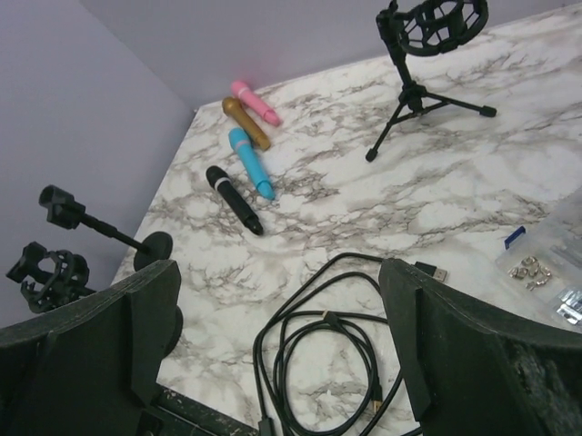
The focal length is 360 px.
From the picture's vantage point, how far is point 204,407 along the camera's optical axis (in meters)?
0.542

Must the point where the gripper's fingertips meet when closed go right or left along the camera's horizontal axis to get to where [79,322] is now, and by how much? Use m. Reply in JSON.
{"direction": "left", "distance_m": 0.043}

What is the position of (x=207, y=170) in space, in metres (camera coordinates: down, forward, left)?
(-0.108, 0.780, 0.187)

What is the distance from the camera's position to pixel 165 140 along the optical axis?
1015 millimetres

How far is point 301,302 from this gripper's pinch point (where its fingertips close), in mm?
402

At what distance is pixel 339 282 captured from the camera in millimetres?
525

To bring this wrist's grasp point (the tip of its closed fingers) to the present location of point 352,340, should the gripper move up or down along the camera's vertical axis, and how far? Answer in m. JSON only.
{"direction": "down", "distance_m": 0.134}

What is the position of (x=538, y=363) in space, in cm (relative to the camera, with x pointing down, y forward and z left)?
(2.1, 5.3, -3.7)

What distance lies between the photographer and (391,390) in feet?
1.324

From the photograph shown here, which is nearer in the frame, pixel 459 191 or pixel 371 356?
pixel 371 356

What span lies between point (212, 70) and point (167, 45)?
12.0 centimetres

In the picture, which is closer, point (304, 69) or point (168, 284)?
point (168, 284)

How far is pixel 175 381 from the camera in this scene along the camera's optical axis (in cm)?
59.5

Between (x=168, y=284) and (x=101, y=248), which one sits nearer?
(x=168, y=284)

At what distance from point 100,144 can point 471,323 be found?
962 mm

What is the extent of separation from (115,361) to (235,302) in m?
0.529

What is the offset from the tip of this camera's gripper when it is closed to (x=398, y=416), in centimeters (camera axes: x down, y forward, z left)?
(20.3, 25.1, -12.5)

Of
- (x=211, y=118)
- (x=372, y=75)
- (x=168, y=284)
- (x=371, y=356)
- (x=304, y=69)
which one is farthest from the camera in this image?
(x=211, y=118)

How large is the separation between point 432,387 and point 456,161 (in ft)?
1.610

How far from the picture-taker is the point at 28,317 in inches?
29.26

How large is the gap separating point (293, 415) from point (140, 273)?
0.418 meters

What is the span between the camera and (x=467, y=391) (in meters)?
0.074

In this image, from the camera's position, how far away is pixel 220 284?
649 mm

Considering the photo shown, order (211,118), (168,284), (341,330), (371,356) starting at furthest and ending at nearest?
(211,118)
(341,330)
(371,356)
(168,284)

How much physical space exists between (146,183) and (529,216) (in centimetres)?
87.4

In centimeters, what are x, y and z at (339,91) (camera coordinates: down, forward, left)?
(-26.9, 74.5, -9.7)

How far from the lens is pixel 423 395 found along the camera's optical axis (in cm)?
10.1
